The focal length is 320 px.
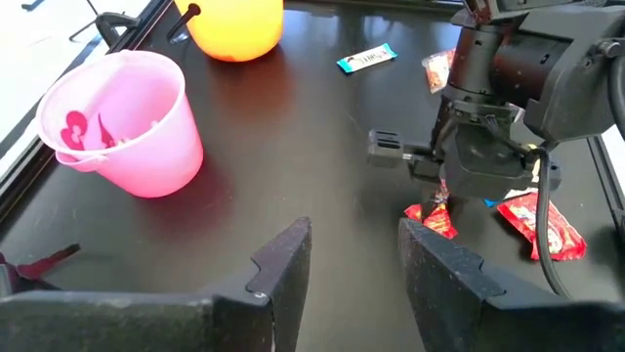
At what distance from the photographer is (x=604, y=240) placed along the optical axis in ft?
1.15

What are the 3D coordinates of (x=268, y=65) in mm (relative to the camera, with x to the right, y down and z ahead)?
(-77, -187, 517)

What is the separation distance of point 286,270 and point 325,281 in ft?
0.92

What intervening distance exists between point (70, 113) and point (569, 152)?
2.016 ft

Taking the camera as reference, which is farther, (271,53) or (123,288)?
(271,53)

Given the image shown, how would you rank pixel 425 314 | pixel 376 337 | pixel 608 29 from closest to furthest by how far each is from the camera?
pixel 425 314 < pixel 608 29 < pixel 376 337

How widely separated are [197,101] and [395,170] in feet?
1.01

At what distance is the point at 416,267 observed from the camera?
88 millimetres

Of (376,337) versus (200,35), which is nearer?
(376,337)

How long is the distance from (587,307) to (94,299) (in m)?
0.06

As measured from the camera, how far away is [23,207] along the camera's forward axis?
0.39m

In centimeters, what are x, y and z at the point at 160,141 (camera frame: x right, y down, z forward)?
(-15.4, -3.8, 31.4)

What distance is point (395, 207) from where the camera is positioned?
0.38 metres

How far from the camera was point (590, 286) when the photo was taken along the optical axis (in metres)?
0.33

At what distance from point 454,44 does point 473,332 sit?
1.892 ft

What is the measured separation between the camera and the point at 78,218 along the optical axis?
378mm

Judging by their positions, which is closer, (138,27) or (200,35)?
(200,35)

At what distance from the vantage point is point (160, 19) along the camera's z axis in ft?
1.94

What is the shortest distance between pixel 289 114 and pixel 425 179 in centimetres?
21.8

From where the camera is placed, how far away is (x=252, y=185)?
1.307ft

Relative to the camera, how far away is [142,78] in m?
0.38

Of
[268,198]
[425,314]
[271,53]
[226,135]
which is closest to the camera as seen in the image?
[425,314]

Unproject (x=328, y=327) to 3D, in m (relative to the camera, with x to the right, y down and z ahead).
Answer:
(0.013, 0.146, 0.311)
